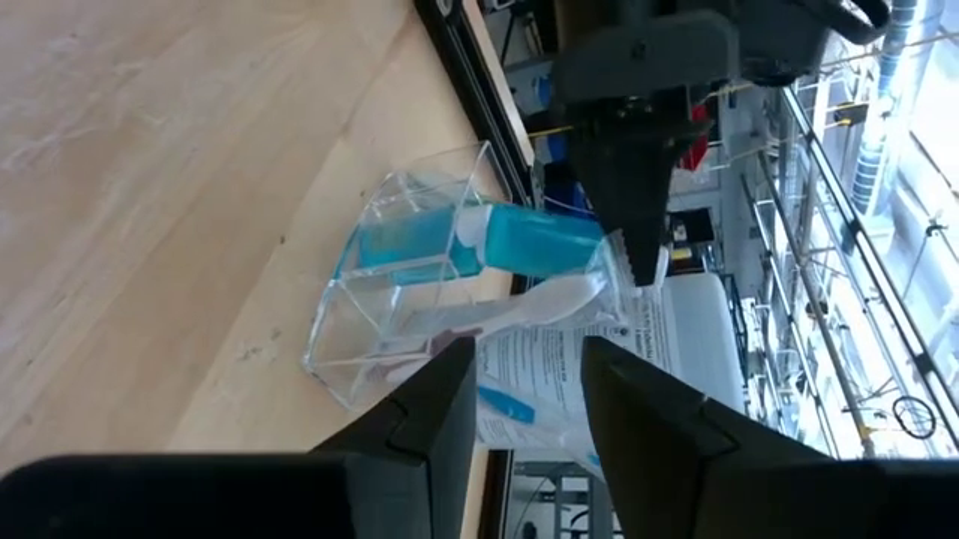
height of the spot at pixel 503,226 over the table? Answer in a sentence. It's 10.7 cm up.
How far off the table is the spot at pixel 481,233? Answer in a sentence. It's 9.4 cm up.
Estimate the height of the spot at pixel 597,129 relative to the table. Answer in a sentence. Its height is 16.8 cm.
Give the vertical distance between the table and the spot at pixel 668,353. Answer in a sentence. Its height is 17.8 cm.
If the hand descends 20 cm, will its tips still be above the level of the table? no
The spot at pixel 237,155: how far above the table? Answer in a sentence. It's 0.0 cm up.
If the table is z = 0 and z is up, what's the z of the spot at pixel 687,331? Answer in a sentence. Its height is 18.9 cm.
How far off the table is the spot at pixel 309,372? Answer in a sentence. Its height is 0.0 cm.
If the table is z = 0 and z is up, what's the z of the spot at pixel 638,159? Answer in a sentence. Its height is 18.0 cm.
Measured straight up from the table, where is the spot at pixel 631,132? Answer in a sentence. It's 18.0 cm up.
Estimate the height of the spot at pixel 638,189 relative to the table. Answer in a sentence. Its height is 17.8 cm.
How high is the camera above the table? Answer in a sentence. It's 19.0 cm up.
